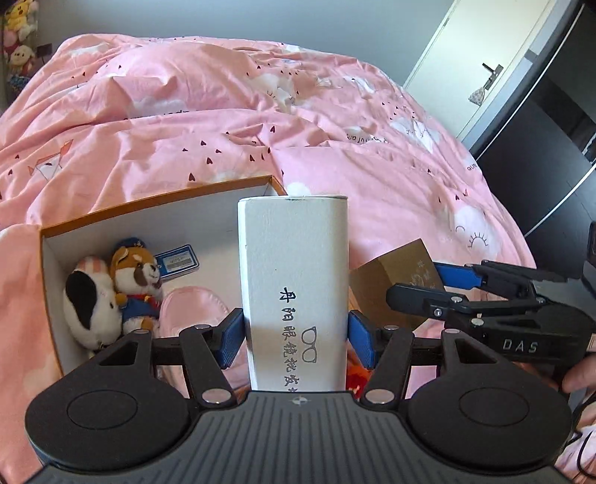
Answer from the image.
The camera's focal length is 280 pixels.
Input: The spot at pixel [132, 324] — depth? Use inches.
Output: 9.9 in
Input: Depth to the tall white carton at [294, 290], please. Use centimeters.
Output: 11.2 cm
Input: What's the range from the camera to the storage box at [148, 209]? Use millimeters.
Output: 274 mm
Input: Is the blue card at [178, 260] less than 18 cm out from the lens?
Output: no
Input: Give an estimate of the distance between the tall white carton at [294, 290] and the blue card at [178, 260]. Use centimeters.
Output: 29.0 cm
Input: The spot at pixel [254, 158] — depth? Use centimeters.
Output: 45.7 cm
